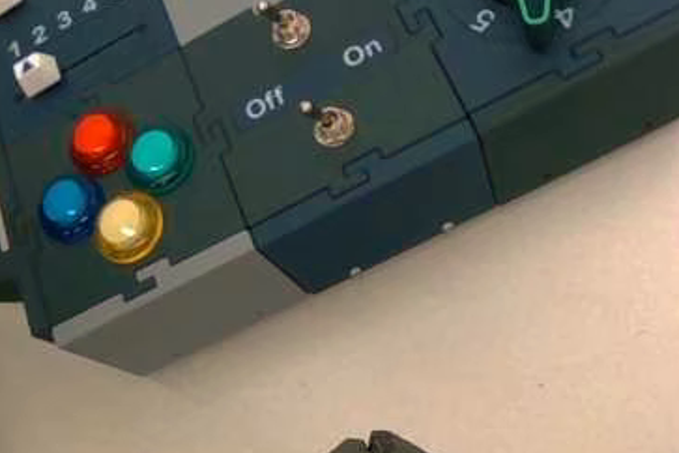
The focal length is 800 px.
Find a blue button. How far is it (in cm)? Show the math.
Pixel: (72, 201)
Endpoints: (58, 238), (80, 178)
Size in the image = √((80 - 58)² + (238 - 178)²) = 64 px
Real size ≈ 2.9 cm
Distance = focal length · real size / size in the image = 800 · 2.9 / 64 = 36.2 cm
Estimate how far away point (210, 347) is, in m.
0.43
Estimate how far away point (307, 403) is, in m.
0.40
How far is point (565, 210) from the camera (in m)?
0.39
